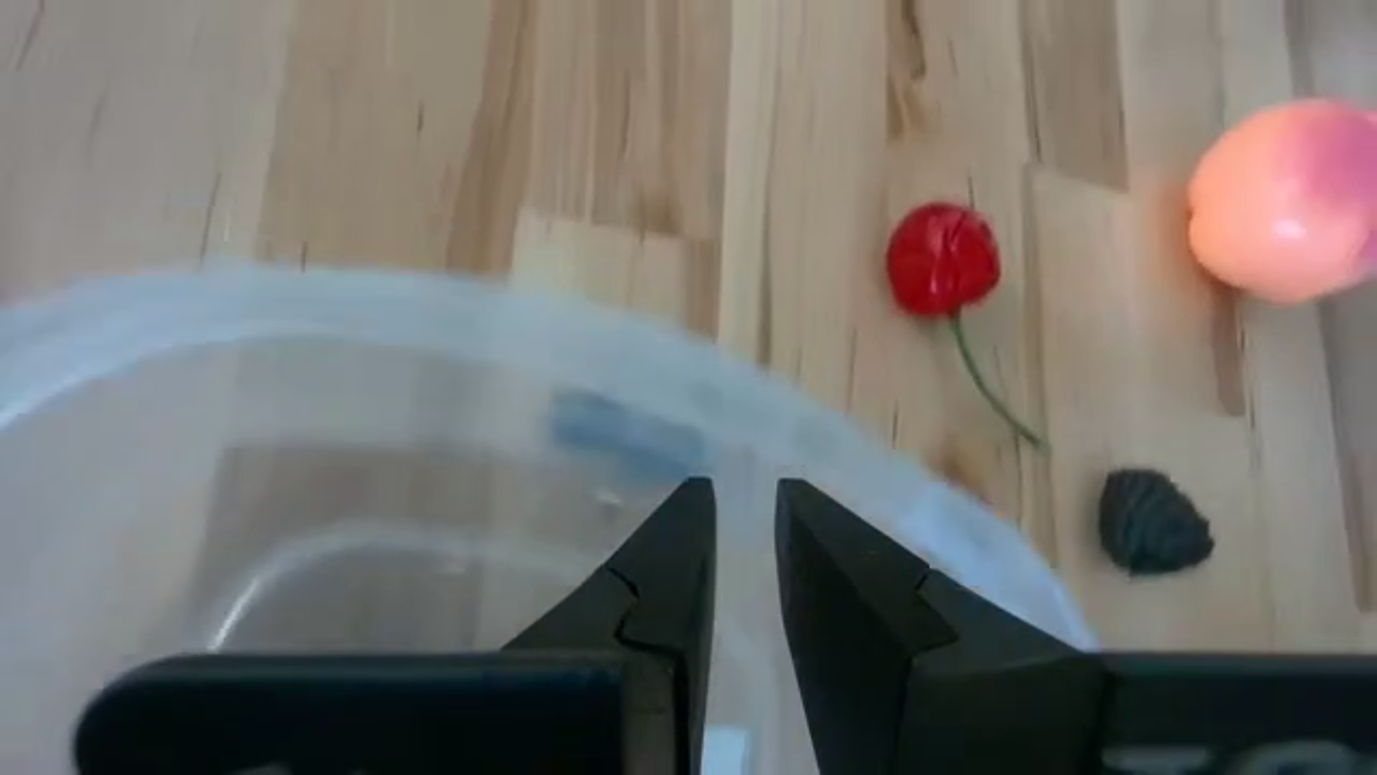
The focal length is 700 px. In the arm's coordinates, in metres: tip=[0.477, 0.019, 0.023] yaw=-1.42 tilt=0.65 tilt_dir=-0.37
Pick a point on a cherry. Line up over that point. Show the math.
Cherry: pixel (945, 259)
Going straight down, the gripper lands at: (688, 519)
Error right in the picture ≈ 0.059 m
Error up in the picture ≈ 0.059 m
Picture right, in the arm's axes = (cos(yaw), sin(yaw)) = (cos(-1.42), sin(-1.42)) = (0.150, -0.989)
Picture up, in the arm's axes = (-sin(yaw), cos(yaw)) = (0.989, 0.150)
Move = error right × picture right + error up × picture up = 0.059 × (0.150, -0.989) + 0.059 × (0.989, 0.150) = (0.067, -0.050) m
Goal = tip + move = (0.477, 0.019) + (0.067, -0.050) = (0.544, -0.031) m
Length of the move = √(0.067² + (-0.050)²) = 0.084 m
Lined up before the move (within 0.02 m)? 0.084 ≥ 0.02, so no
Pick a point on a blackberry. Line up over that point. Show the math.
Blackberry: pixel (1158, 524)
Going straight down, the gripper lands at: (688, 519)
Error right in the picture ≈ 0.116 m
Error up in the picture ≈ 0.000 m
Picture right, in the arm's axes = (cos(yaw), sin(yaw)) = (cos(-1.42), sin(-1.42)) = (0.150, -0.989)
Picture up, in the arm's axes = (-sin(yaw), cos(yaw)) = (0.989, 0.150)
Move = error right × picture right + error up × picture up = 0.116 × (0.150, -0.989) + 0.000 × (0.989, 0.150) = (0.017, -0.115) m
Goal = tip + move = (0.477, 0.019) + (0.017, -0.115) = (0.494, -0.096) m
Length of the move = √(0.017² + (-0.115)²) = 0.116 m
Lined up before the move (within 0.02 m)? 0.116 ≥ 0.02, so no
